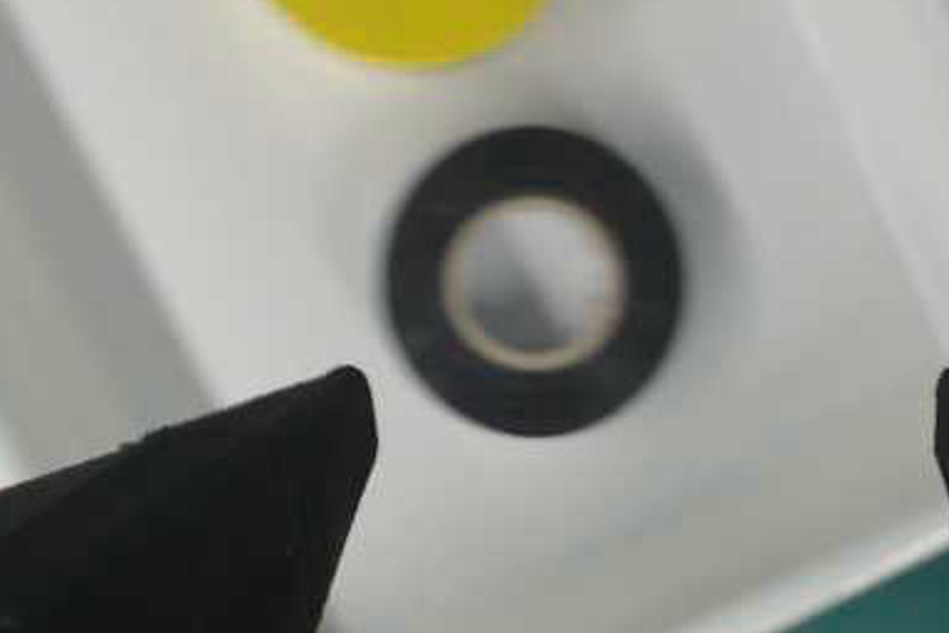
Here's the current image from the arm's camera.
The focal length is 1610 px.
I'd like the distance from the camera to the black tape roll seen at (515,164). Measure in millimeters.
334 millimeters

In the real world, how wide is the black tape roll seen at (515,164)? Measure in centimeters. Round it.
6 centimeters

